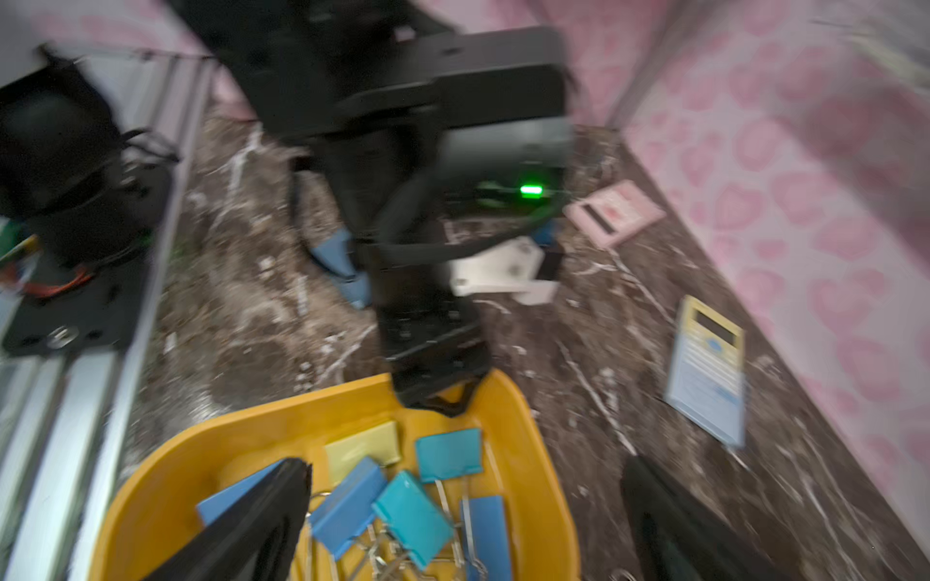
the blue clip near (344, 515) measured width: 0.034m
